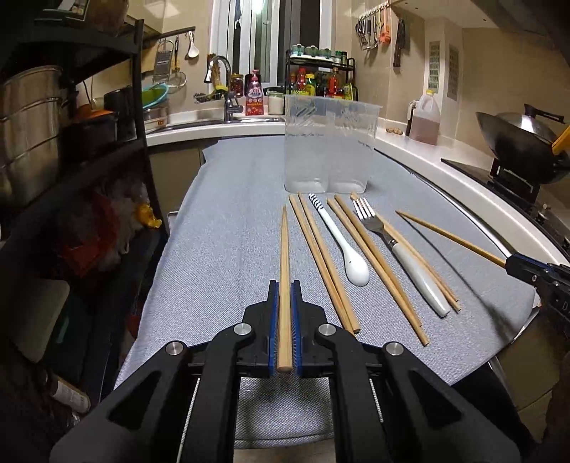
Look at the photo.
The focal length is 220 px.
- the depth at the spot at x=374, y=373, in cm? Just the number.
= 5.8
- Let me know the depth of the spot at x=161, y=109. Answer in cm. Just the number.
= 93.8
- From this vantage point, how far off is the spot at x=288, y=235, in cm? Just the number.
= 24.3
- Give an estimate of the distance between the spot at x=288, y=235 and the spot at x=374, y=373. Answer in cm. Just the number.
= 19.2
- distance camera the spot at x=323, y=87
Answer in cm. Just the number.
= 106.6
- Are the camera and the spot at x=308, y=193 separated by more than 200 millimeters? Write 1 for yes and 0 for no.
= 1
